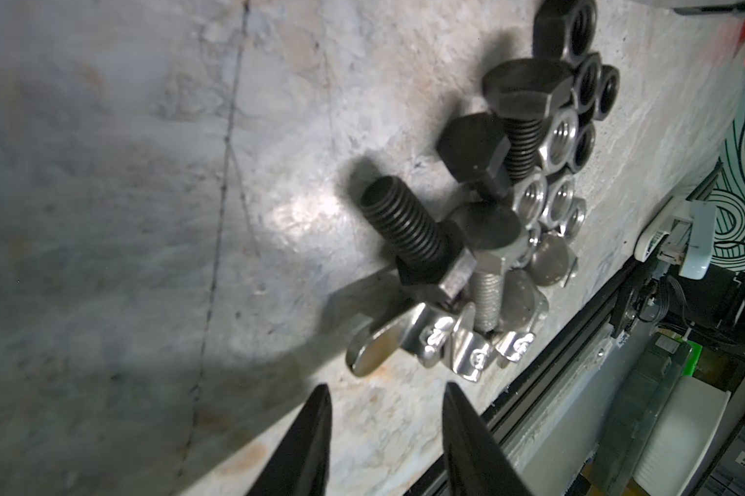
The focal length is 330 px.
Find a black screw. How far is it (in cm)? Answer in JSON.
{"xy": [396, 214], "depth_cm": 8.1}
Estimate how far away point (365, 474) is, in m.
0.14
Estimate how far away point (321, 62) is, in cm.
7.0
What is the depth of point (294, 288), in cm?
8.4
